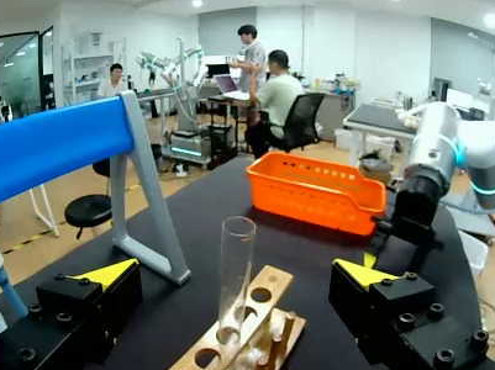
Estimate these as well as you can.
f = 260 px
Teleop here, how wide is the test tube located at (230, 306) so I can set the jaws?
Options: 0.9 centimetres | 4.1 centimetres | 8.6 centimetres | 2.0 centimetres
2.0 centimetres
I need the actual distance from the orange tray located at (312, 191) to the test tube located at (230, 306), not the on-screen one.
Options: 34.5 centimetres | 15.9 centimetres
34.5 centimetres
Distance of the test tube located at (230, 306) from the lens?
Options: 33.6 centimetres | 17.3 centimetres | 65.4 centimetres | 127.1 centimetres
17.3 centimetres
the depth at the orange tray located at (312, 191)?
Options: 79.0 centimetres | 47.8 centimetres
47.8 centimetres
